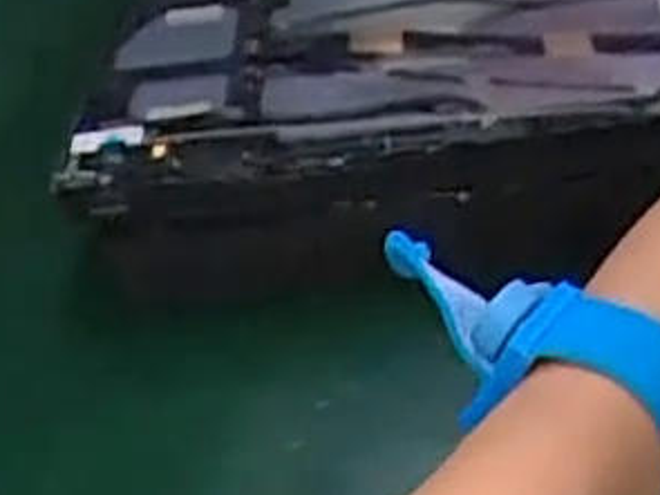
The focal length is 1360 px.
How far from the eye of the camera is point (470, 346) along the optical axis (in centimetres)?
27.1

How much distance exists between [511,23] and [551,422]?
24.0 centimetres

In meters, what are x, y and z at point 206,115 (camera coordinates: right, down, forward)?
(-0.038, -0.041, 0.423)

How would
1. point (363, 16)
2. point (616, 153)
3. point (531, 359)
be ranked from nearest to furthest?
point (531, 359), point (616, 153), point (363, 16)

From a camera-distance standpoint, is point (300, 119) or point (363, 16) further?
point (363, 16)

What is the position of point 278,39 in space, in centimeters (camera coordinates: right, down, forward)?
(-1.7, -7.0, 45.9)

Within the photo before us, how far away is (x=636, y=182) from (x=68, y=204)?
168mm

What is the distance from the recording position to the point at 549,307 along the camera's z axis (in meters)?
0.261

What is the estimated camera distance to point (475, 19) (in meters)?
0.459

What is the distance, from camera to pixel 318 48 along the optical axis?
452mm

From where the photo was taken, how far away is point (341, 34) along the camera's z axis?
0.456 metres

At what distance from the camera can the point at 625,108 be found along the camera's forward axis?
394 mm

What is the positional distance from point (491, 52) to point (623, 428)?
0.224m

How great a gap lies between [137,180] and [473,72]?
0.112 m

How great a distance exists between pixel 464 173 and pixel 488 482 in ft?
0.559

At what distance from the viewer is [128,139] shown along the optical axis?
422 mm

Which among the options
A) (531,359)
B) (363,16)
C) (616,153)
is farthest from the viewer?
(363,16)

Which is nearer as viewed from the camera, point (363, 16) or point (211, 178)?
point (211, 178)

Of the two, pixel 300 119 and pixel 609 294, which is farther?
pixel 300 119

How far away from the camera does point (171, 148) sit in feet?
1.350

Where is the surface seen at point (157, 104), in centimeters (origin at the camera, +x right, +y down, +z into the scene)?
(-5.5, -4.6, 43.9)

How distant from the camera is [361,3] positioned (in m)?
0.467

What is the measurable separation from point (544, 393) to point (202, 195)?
0.594ft
